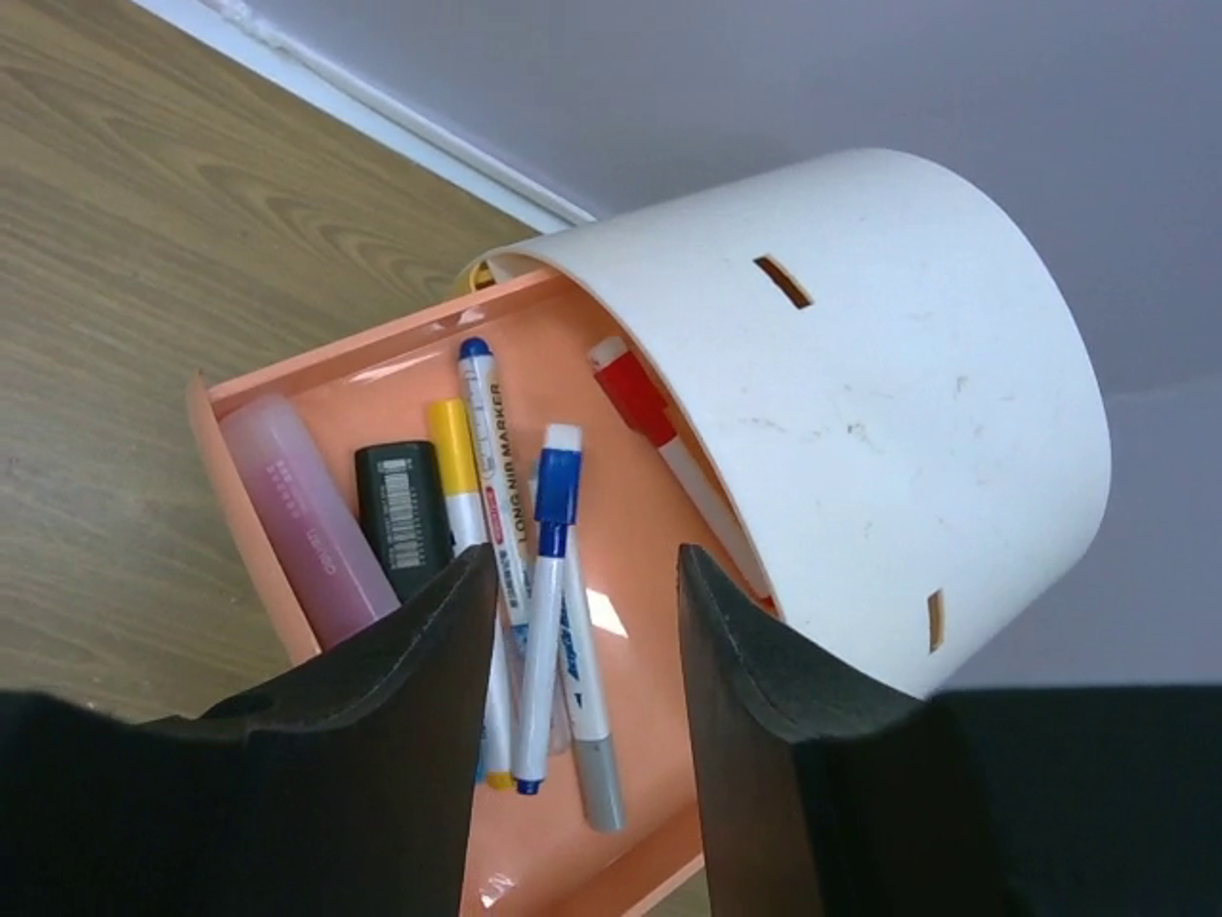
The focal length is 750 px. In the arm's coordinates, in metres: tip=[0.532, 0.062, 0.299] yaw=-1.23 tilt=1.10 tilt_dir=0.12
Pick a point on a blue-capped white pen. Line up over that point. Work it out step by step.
Blue-capped white pen: at (562, 444)
Spot straight below the gripper: (398, 590)
Error right in the image ~ 0.024 m
Error up in the image ~ 0.043 m
Image right, in the arm's axes = (cos(yaw), sin(yaw)) = (cos(-1.23), sin(-1.23)) = (0.334, -0.942)
Image up, in the arm's axes = (-sin(yaw), cos(yaw)) = (0.942, 0.334)
Move = error right * image right + error up * image up = 0.024 * (0.334, -0.942) + 0.043 * (0.942, 0.334) = (0.049, -0.008) m
Target = tip + move = (0.532, 0.062) + (0.049, -0.008) = (0.581, 0.054) m
Length of the move = sqrt(0.049**2 + (-0.008)**2) = 0.050 m
Lined up before the move (within 0.02 m)? 0.050 >= 0.02, so no
